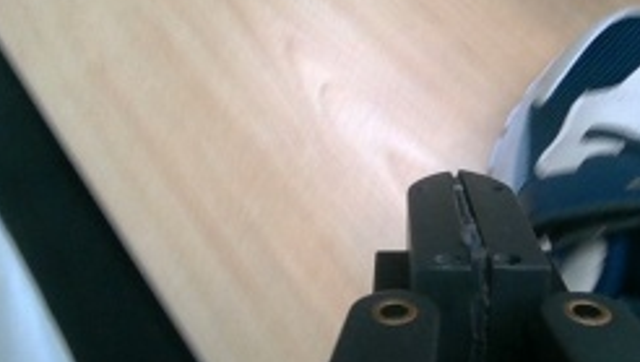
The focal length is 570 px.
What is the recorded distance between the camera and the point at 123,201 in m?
0.237

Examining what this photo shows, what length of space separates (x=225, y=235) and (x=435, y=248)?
15.2 centimetres

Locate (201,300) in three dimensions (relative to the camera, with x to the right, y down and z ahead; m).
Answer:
(-0.042, 0.044, 0.216)

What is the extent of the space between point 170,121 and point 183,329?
0.087 metres

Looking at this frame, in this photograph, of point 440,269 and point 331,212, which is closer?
point 440,269

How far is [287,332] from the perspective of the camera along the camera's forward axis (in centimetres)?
20.6

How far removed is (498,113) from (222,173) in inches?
4.52

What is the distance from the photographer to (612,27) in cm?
17.8

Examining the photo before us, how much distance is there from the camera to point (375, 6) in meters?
0.257

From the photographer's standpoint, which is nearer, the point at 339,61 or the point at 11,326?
the point at 339,61

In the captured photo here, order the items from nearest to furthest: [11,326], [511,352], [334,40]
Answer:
[511,352], [334,40], [11,326]

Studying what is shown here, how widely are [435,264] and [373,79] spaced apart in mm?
173

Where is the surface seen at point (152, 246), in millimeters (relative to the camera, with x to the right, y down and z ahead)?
(-63, 25, 227)

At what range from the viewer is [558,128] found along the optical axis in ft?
0.534

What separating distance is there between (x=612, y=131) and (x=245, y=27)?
168 millimetres

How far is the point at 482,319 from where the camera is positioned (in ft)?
0.250

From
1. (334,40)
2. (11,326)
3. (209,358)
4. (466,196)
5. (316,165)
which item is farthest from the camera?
(11,326)

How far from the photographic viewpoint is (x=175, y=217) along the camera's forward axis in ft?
0.757

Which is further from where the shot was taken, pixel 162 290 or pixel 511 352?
pixel 162 290

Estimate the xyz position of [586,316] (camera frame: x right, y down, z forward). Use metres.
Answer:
(0.034, 0.017, 0.068)

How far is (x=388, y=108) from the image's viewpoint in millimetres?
236

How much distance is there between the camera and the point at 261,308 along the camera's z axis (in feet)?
0.693
